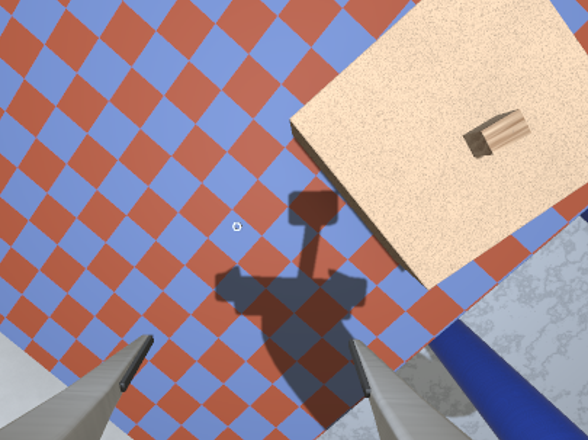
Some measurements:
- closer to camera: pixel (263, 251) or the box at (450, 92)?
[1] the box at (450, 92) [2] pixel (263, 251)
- 1
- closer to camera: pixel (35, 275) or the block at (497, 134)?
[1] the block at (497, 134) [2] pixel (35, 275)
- 1
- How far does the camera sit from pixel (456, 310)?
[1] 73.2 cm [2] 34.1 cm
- 2
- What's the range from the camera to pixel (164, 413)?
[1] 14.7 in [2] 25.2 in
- 1
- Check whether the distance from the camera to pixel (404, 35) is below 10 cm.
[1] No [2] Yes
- 1
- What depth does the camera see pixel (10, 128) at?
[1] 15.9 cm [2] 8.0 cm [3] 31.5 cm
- 3
